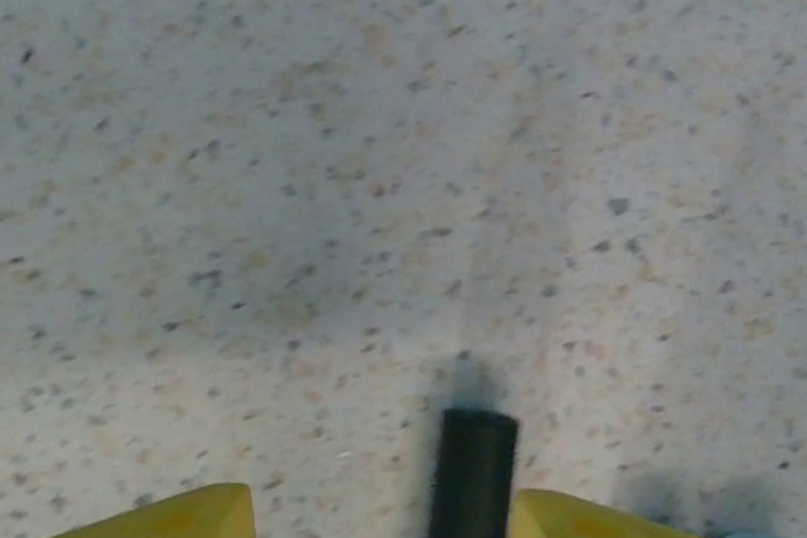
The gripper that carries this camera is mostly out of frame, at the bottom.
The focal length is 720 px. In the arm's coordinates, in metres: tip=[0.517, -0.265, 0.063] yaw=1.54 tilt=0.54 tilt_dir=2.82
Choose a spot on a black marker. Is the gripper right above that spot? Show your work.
Black marker: at (474, 462)
Spot straight below the gripper: (342, 449)
Error right in the picture ~ 0.022 m
Error up in the picture ~ 0.000 m
Picture right, in the arm's axes = (cos(yaw), sin(yaw)) = (cos(1.54), sin(1.54)) = (0.031, 1.000)
Picture up, in the arm's axes = (-sin(yaw), cos(yaw)) = (-1.000, 0.031)
Move = error right * picture right + error up * picture up = 0.022 * (0.031, 1.000) + 0.000 * (-1.000, 0.031) = (0.001, 0.022) m
Goal = tip + move = (0.517, -0.265) + (0.001, 0.022) = (0.518, -0.243) m
Length of the move = sqrt(0.001**2 + 0.022**2) = 0.022 m
Lined up (within 0.02 m)? 0.022 >= 0.02, so no
